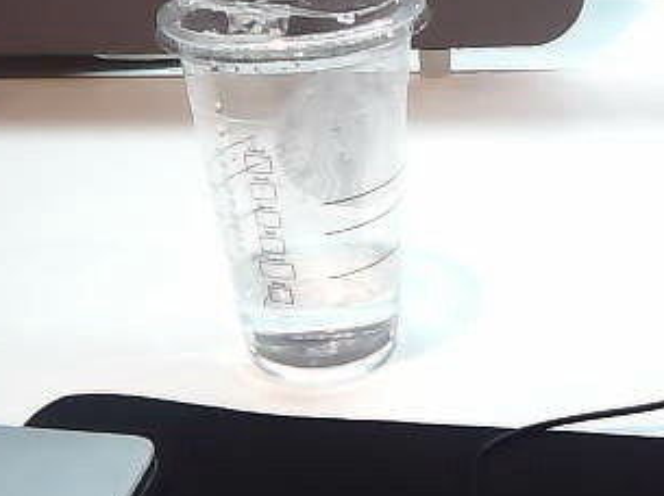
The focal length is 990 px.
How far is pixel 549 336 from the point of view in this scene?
41.8cm

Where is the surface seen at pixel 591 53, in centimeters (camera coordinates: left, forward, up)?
(-19.4, 74.7, 14.6)

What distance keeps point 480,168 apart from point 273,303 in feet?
0.76

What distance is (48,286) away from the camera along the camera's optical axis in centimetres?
48.5

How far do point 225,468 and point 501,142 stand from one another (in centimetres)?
33.2

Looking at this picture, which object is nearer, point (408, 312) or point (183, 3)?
point (183, 3)

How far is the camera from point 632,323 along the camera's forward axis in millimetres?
422

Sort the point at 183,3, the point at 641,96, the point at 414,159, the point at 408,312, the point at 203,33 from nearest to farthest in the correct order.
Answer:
the point at 203,33 → the point at 183,3 → the point at 408,312 → the point at 414,159 → the point at 641,96

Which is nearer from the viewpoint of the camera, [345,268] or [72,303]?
[345,268]

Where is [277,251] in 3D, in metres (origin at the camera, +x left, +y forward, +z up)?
(0.020, 0.367, -0.001)

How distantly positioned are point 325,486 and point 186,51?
0.15 metres

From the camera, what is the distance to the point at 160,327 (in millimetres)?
446

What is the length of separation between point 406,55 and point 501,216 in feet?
0.62

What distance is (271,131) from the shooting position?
0.34m

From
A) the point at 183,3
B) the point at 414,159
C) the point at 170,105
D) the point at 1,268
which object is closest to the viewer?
the point at 183,3

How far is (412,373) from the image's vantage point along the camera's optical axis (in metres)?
0.40

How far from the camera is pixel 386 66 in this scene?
33.9 centimetres

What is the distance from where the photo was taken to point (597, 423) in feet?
1.20

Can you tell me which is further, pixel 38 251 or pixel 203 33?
pixel 38 251

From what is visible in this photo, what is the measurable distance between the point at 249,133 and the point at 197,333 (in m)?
0.13

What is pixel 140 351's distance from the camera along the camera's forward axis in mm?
429

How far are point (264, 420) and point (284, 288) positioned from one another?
5.1 cm

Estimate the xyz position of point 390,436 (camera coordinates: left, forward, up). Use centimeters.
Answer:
(-2.1, 35.3, -6.8)
